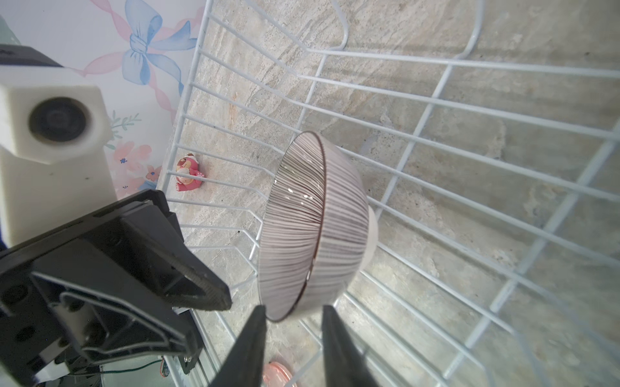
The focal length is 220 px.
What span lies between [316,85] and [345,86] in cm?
4.2

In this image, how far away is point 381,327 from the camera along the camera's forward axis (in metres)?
0.181

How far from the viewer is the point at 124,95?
18.14 inches

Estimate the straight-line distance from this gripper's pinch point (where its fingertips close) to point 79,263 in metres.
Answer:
0.101

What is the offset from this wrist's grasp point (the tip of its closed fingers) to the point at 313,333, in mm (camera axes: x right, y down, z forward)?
(21, 85, 128)

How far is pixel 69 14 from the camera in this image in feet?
1.193

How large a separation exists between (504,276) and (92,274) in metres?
0.231

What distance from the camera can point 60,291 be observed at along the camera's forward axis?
0.100 metres

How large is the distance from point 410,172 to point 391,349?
136 mm

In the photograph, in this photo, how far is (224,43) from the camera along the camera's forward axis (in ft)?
1.199

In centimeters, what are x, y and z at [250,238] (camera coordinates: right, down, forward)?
(-5.8, 5.7, 29.3)

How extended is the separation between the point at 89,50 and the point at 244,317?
0.516m

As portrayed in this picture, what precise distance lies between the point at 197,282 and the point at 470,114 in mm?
207

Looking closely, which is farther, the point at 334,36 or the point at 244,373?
the point at 334,36

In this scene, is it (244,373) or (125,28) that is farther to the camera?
(125,28)

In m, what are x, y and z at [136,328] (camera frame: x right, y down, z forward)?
(-0.082, 0.066, 0.113)

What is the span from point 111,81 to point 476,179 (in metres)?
0.604

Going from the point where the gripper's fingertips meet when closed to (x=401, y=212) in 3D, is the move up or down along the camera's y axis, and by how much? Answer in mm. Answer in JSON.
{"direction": "up", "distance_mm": 36}

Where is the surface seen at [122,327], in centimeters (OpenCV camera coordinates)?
(-9.3, 6.8, 11.8)

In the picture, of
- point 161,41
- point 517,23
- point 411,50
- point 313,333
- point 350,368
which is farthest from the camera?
point 161,41

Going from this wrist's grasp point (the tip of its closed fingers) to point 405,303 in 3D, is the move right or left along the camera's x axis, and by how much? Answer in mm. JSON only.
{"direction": "right", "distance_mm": 90}

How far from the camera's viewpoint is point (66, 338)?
114mm

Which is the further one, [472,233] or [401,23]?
[401,23]

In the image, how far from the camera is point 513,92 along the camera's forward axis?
142 millimetres

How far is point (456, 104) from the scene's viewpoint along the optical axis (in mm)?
145

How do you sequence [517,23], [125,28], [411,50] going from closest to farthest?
[517,23] < [411,50] < [125,28]

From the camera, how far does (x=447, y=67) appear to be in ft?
0.529
